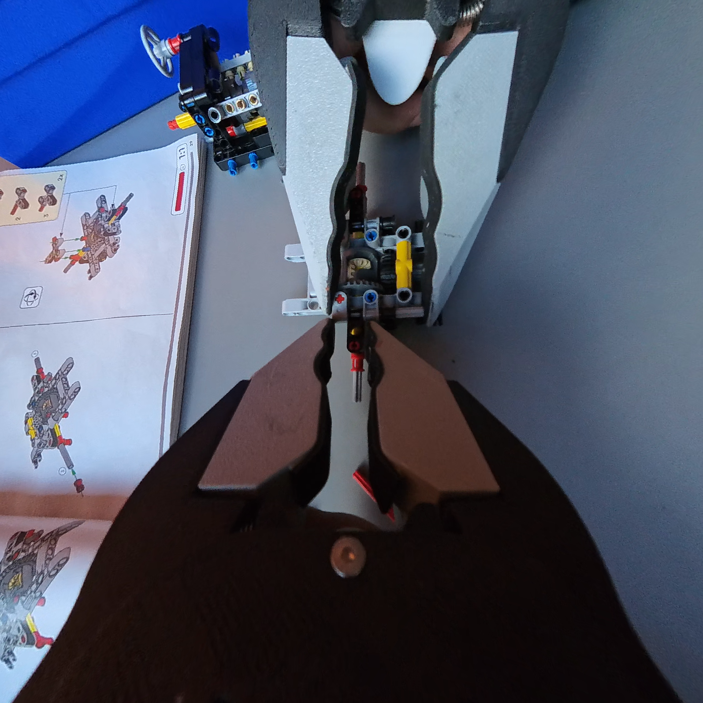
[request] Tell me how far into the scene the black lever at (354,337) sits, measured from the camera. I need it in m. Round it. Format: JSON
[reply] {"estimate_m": 0.15}
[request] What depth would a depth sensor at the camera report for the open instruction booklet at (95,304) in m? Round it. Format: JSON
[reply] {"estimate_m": 0.20}
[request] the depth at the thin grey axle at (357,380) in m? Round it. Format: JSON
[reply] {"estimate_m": 0.15}
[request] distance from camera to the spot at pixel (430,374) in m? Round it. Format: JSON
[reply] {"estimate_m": 0.10}
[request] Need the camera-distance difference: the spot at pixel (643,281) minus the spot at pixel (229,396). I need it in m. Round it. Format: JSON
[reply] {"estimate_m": 0.06}
